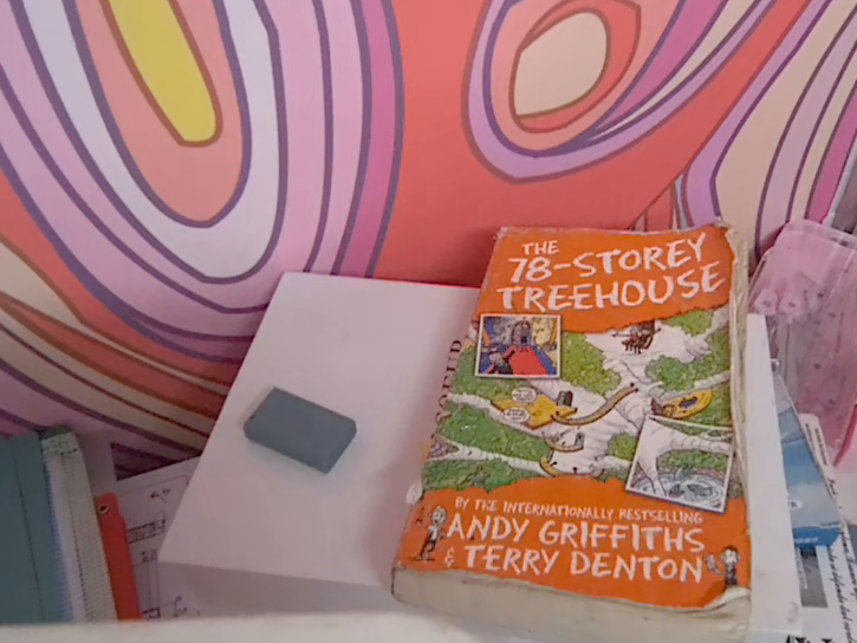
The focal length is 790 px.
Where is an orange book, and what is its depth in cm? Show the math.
Pixel: (580, 520)
Edges: (438, 403), (742, 451)
Size in pixels = √((742 - 438)² + (451 - 403)²) = 308 px
Actual size ≈ 12.8 cm
Depth = focal length · actual size / size in pixels = 790 · 12.8 / 308 = 32.8 cm
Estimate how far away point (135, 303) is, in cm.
41.5
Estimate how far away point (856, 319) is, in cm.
55.2
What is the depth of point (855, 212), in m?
0.615
